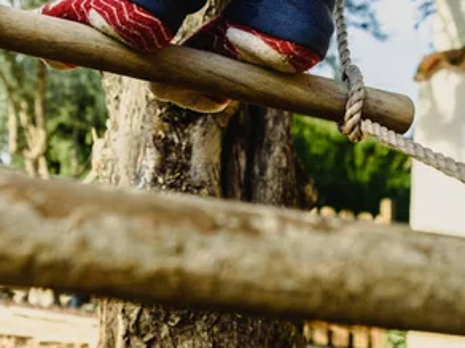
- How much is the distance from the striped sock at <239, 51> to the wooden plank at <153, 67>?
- 88 millimetres.
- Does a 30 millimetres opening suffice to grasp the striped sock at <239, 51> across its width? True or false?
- False.
